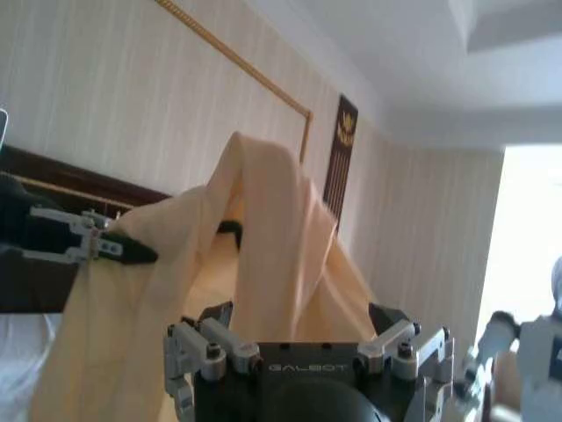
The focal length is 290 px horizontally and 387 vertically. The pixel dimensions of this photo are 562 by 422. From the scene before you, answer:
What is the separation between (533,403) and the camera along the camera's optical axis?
122.5 centimetres

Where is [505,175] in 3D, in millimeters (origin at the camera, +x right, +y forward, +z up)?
(2197, 2852, 307)

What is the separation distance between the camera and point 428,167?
3.27 metres

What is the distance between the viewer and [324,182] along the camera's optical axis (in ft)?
8.83

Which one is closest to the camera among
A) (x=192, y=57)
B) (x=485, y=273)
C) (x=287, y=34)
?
(x=192, y=57)

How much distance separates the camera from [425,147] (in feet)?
10.84

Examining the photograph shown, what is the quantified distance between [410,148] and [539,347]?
2.44 metres

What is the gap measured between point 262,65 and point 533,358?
1966mm

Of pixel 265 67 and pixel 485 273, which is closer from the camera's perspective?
pixel 265 67

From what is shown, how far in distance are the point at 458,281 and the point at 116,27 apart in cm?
324.6

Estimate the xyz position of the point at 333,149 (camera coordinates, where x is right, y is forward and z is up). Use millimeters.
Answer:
(449, 2719, 473)

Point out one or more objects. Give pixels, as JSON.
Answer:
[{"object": "cloth", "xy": [262, 263]}, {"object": "clothes hanger", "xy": [230, 230]}]

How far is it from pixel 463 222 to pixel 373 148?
109.9 centimetres

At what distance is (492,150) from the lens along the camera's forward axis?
2883 mm

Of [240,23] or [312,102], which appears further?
[312,102]

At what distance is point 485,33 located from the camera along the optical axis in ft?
6.71

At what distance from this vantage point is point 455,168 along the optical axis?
3093 mm

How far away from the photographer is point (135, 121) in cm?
151.0
